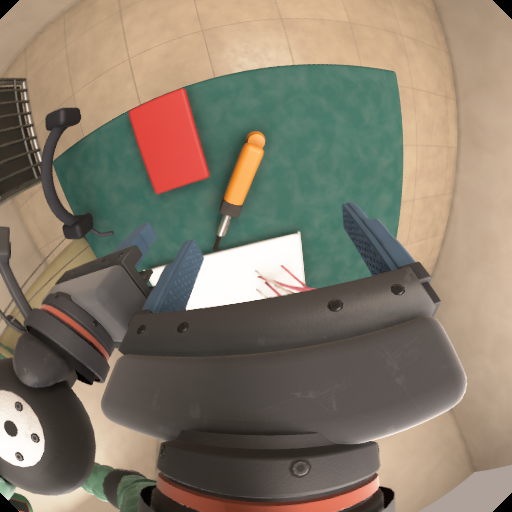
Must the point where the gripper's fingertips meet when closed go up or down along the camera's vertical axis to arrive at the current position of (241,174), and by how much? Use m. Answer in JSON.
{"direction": "up", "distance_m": 0.153}

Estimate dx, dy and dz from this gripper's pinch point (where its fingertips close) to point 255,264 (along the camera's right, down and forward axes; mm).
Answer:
(-10, 41, 439)

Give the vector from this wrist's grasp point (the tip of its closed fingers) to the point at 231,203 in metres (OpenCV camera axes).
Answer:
(-0.063, -0.100, 0.304)

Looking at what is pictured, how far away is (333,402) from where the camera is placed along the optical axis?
3.5cm

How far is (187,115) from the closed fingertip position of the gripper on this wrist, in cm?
37.5

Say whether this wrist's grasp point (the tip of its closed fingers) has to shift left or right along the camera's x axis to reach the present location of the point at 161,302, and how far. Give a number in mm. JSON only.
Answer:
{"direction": "left", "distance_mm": 60}

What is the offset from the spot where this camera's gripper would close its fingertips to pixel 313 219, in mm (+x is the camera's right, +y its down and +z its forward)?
(148, -82, 401)

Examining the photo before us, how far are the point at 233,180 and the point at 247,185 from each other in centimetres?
3.2

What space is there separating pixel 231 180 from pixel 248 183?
0.122ft

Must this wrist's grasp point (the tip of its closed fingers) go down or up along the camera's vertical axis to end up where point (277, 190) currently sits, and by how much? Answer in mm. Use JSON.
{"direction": "up", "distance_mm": 144}

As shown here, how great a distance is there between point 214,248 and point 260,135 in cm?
31.2

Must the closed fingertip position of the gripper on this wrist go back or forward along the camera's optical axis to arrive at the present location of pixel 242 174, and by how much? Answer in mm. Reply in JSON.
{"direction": "forward", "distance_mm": 264}

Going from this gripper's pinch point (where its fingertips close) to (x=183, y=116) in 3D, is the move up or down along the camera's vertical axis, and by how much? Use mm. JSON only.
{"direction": "up", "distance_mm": 275}

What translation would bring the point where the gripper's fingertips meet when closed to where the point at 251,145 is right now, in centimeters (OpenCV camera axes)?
(-1.8, -20.5, 23.1)

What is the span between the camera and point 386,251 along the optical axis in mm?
84

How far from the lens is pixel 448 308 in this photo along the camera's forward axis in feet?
5.336

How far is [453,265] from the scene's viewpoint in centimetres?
151.0

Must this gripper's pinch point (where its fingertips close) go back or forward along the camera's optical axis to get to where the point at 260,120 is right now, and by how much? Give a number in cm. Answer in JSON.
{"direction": "forward", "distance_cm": 24.9}

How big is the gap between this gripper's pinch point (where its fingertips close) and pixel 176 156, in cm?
36.9

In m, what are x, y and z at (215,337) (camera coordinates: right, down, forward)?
(-0.012, 0.025, 0.060)
